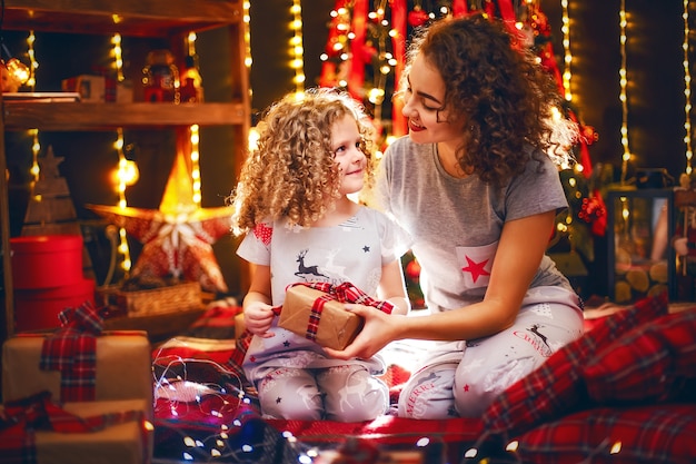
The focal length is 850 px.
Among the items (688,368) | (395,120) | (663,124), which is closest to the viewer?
(688,368)

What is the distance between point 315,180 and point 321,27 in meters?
2.23

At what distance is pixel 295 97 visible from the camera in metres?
2.24

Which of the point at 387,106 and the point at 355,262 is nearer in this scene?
the point at 355,262

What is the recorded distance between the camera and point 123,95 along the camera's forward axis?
322 cm

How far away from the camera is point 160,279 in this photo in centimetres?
339

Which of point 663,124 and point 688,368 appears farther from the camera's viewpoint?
point 663,124

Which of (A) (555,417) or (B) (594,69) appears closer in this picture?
(A) (555,417)

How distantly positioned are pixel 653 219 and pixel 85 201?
2415mm

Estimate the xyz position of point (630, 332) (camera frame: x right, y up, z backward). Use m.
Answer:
(0.52, -0.18, -1.56)

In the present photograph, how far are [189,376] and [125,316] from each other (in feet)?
3.46

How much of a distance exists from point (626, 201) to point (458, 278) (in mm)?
1818

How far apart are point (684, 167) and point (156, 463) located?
324cm

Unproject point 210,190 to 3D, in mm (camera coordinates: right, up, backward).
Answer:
(-645, 193, -3982)

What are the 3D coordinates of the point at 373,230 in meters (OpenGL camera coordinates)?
(0.06, 0.00, -2.11)

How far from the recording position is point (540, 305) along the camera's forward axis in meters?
2.12

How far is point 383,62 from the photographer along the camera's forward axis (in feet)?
11.5

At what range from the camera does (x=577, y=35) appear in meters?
4.32

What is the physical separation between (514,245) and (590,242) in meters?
2.11

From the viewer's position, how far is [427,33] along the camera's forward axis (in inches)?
82.4

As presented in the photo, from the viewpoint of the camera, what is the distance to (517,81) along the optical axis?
2.01m

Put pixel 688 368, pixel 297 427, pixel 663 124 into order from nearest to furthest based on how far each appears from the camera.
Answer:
pixel 688 368
pixel 297 427
pixel 663 124

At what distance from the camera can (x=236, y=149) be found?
3.50m
